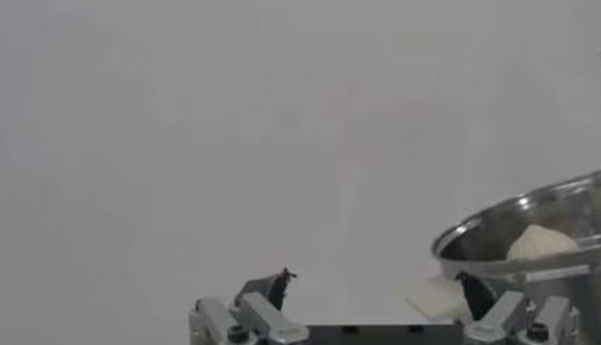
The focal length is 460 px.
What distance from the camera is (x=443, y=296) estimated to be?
0.38 metres

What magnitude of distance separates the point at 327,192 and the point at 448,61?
0.28m

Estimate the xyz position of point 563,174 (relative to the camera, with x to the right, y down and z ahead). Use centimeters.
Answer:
(43.1, 0.3, 69.8)

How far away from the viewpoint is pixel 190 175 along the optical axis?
2.270 feet

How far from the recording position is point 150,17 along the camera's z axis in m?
0.69

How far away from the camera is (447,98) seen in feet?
2.30

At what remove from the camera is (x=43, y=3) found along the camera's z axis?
0.69m

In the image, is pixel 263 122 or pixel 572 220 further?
pixel 263 122

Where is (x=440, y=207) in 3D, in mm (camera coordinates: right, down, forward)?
(222, 55, 696)

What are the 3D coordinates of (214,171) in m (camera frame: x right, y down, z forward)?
(-0.125, -0.001, 0.693)

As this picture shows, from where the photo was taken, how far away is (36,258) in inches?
26.99

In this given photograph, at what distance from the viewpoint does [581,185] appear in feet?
1.60

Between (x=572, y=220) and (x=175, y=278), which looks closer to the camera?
(x=572, y=220)

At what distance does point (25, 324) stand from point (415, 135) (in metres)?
0.63

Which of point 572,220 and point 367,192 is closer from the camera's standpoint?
point 572,220

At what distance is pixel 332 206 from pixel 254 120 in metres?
0.17

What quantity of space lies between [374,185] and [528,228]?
26.9 cm

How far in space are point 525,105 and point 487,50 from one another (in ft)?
0.36

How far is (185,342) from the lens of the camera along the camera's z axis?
688 millimetres

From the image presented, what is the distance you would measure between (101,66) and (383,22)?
0.42 metres

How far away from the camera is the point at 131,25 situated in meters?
0.69
